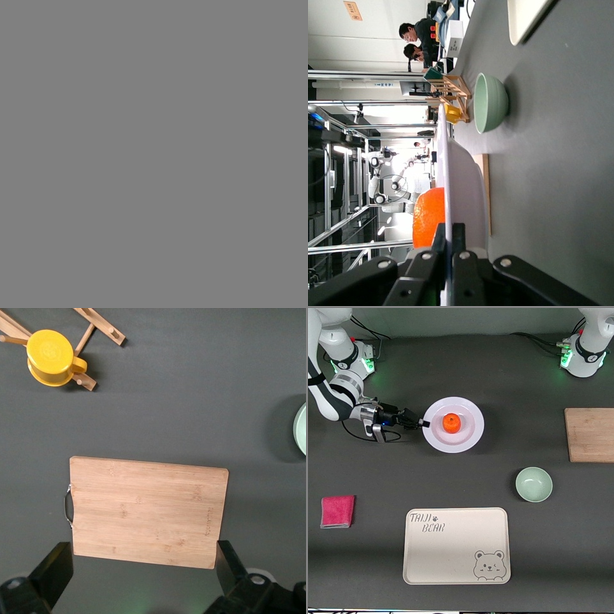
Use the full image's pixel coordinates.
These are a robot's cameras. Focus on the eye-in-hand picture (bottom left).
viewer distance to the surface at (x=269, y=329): 44 cm.
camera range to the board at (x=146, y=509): 54 cm.
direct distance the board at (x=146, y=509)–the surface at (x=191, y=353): 33 cm.
